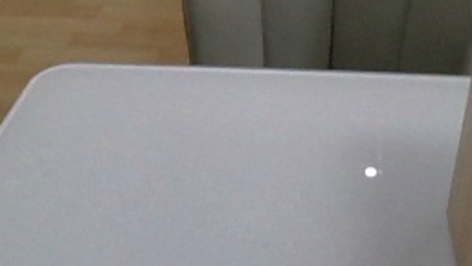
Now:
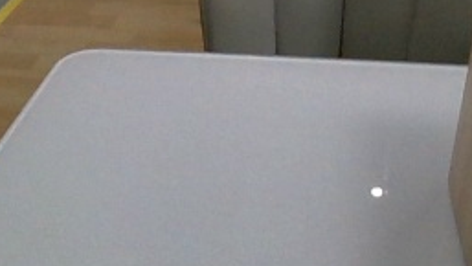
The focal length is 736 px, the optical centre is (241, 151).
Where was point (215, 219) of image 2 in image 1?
[200, 259]
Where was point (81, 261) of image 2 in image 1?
out of view
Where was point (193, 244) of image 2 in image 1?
out of view
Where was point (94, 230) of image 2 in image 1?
out of view
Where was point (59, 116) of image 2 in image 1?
[34, 141]
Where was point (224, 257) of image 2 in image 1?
out of view
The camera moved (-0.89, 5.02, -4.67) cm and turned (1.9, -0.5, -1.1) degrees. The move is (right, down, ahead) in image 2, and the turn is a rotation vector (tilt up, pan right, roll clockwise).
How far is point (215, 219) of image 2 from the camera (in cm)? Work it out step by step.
Match in image 1: (200, 259)
Lens distortion: small
Corrected for the turn = (200, 259) rotated by (-1.9, 0.5, 1.1) degrees = (204, 283)
Disparity in y = 283 - 219 = 64 px
Pixels from centre = 283 - 151 = 132 px
Depth = (focal length * move down - pixels from centre * move ahead) / disparity = (736 * 5.02 - 132 * (-4.67)) / 64 = (3694.72 - (-616.44)) / 64 = 4311.16 / 64 = 67.4 cm
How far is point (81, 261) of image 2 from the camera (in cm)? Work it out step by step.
Match in image 1: out of view, so can't triangulate
Depth by eye ≈ 62.4 cm
